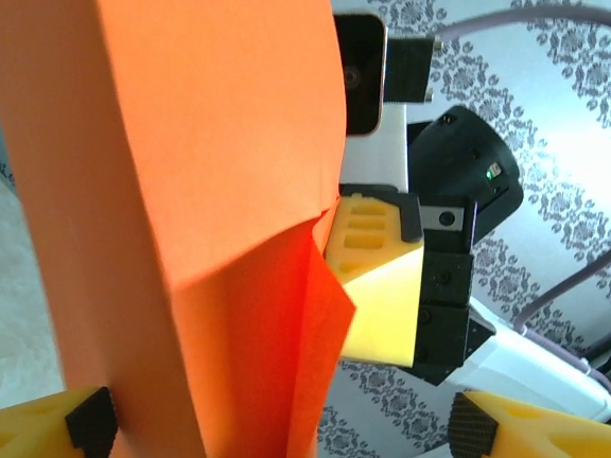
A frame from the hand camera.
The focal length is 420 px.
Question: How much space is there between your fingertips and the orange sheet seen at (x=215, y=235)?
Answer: 1.7 in

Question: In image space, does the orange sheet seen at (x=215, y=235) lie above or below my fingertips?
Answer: above

